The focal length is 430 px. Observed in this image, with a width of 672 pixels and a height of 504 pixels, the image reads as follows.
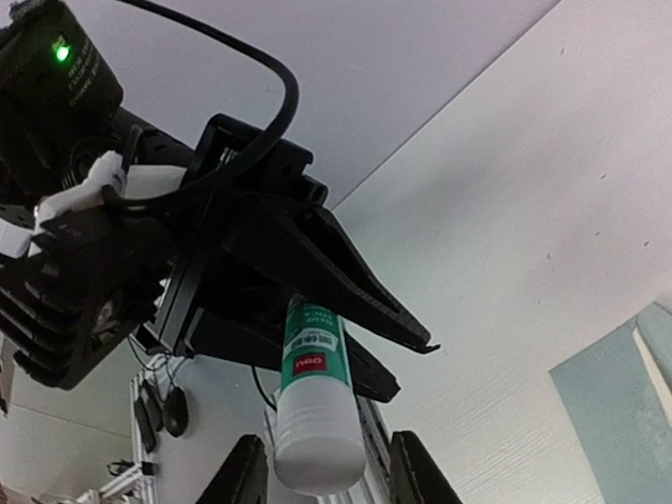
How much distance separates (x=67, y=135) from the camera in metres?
0.148

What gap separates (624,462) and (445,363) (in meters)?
0.233

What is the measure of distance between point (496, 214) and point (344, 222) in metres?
0.264

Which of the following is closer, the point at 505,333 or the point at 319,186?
the point at 319,186

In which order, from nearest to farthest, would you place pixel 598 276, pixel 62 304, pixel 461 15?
pixel 62 304 < pixel 598 276 < pixel 461 15

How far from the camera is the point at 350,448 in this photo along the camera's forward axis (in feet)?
0.301

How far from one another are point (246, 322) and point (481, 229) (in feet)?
1.404

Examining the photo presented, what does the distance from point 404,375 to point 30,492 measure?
2671 mm

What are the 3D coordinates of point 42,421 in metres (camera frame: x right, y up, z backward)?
(-1.281, -0.757, -1.470)

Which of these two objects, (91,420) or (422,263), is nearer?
(422,263)

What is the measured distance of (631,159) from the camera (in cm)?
40.4

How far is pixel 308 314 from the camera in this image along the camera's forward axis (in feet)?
0.448

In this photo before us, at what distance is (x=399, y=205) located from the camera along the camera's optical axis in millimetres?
627

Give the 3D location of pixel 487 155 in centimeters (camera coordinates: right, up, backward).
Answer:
(21.0, 13.1, -55.3)

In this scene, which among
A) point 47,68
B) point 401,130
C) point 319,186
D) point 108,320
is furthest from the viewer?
point 401,130

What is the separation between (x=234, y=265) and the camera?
15.3cm

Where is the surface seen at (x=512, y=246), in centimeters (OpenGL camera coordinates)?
(20.9, 0.6, -47.6)

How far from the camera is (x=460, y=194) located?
561 millimetres

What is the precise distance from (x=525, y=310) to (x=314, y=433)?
1.326 feet

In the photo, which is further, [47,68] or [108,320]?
[47,68]

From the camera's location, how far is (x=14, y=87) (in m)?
0.118

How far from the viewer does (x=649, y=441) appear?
29.1 cm

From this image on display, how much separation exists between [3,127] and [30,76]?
30 millimetres
